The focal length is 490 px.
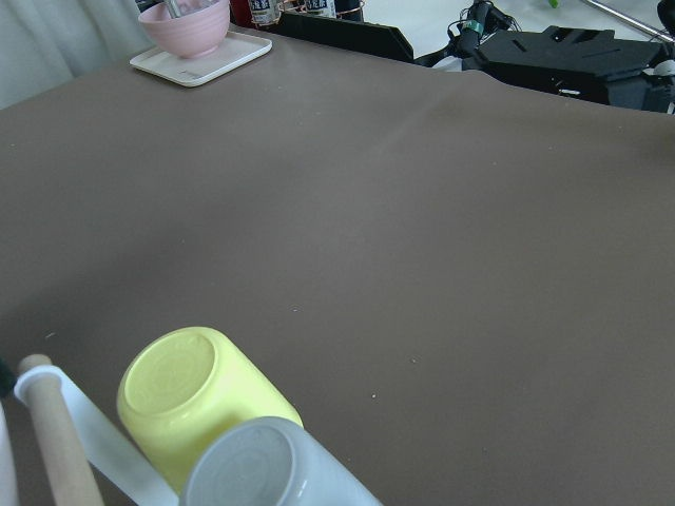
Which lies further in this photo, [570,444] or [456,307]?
[456,307]

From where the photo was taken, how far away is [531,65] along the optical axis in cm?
70.0

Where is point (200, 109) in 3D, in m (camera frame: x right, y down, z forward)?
(-0.243, -0.252, 0.861)

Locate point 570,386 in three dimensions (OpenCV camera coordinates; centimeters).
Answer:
(16.7, 9.7, 35.1)

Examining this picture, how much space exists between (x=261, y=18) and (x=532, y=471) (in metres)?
1.128

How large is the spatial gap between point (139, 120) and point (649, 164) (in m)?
0.786

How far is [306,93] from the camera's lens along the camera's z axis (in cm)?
82.6

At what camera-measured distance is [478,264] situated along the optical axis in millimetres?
457

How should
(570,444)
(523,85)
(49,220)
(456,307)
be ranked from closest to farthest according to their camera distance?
(570,444), (456,307), (49,220), (523,85)

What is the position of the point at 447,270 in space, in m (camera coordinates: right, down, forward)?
(0.103, 0.018, 0.459)

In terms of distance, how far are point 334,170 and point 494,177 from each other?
19.8cm

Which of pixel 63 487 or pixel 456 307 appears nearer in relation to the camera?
pixel 63 487

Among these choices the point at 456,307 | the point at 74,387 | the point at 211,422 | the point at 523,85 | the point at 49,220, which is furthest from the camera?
the point at 523,85

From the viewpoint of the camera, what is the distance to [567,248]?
45.1 cm

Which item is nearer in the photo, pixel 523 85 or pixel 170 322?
pixel 170 322

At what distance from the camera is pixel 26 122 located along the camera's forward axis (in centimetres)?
97.8

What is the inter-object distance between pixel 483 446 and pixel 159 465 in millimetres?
219

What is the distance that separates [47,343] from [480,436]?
16.50 inches

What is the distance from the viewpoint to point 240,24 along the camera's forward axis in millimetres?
1220

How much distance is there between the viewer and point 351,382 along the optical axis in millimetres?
388

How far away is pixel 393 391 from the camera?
0.375 meters

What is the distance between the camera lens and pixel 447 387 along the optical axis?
0.369m

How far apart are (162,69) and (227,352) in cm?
99.3
